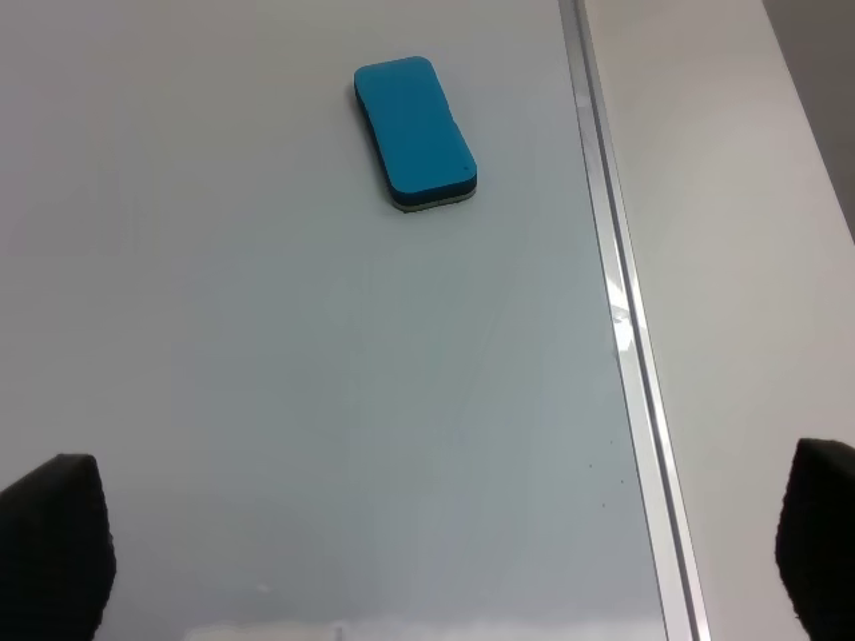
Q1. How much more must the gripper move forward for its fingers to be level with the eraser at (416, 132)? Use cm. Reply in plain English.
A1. The axial distance from the jaws to the eraser at (416, 132) is 39.9 cm.

